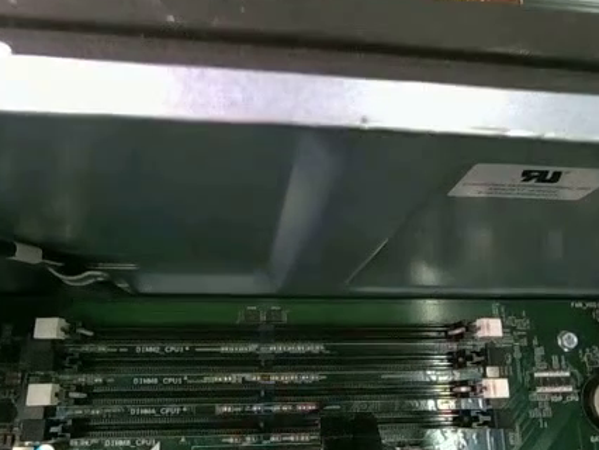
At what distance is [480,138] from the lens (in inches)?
2.60

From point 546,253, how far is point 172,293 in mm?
122

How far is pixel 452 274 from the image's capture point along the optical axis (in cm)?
18.3

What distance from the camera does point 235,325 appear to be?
201 mm

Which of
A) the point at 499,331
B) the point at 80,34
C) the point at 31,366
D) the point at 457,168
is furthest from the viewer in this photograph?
the point at 499,331

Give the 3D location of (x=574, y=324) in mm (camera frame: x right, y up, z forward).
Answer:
(109, -39, 217)

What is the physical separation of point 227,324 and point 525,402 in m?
0.115

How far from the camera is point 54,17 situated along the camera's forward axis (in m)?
0.061

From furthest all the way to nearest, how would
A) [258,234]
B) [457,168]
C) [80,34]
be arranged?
[258,234], [457,168], [80,34]

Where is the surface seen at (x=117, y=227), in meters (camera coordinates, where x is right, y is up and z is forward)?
(-0.045, -0.001, 0.140)

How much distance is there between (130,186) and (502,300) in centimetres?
15.0

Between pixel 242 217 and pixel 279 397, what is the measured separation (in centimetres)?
8.9

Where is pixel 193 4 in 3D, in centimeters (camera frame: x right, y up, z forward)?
(-1.2, 2.5, 6.3)

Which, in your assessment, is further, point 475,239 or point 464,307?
point 464,307

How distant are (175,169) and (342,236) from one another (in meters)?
0.051

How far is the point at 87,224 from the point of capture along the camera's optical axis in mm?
139

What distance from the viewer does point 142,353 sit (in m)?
0.193

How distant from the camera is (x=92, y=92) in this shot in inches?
2.38

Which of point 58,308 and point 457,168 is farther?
point 58,308

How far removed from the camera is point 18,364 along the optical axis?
0.189 meters

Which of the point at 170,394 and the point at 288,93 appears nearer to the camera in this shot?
the point at 288,93

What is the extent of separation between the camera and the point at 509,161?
99 mm
